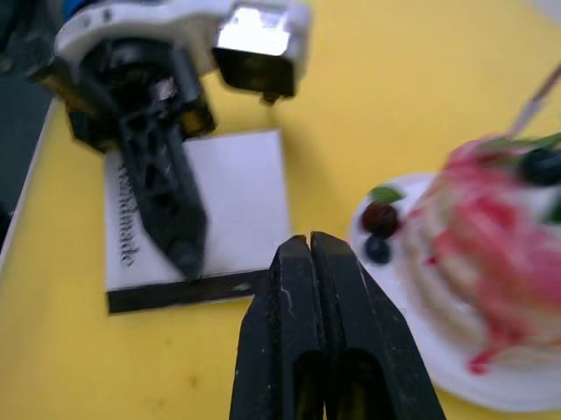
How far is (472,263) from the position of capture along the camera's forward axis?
0.400 ft

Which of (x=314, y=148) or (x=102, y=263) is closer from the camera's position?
(x=102, y=263)

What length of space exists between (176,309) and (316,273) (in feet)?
0.304

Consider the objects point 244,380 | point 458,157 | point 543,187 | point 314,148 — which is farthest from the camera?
point 314,148

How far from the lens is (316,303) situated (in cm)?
6.8

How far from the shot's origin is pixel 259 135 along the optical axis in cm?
17.0

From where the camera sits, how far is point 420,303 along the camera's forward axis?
0.480ft

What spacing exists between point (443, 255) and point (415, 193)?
4.8 cm

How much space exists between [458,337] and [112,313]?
0.472 feet

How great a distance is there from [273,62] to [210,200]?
7.2 centimetres

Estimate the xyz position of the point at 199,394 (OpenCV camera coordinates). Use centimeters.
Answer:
(-3.2, 7.3, 13.0)

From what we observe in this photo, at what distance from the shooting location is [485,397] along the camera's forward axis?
0.440 ft

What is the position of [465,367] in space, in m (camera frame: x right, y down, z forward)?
(0.075, 0.065, 0.135)

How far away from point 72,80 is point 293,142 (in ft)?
0.402

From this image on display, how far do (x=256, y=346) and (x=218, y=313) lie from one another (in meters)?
0.090

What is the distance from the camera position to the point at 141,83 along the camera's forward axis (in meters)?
0.156

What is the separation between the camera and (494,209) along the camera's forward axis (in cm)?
11.4

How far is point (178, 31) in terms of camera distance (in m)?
0.157

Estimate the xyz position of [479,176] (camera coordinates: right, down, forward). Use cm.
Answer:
(7.2, -1.1, 12.2)

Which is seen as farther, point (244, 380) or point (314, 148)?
point (314, 148)

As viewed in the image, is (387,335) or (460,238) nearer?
(387,335)

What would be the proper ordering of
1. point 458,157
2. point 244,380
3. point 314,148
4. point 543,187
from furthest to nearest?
1. point 314,148
2. point 458,157
3. point 543,187
4. point 244,380

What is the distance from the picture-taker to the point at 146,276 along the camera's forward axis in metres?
0.146
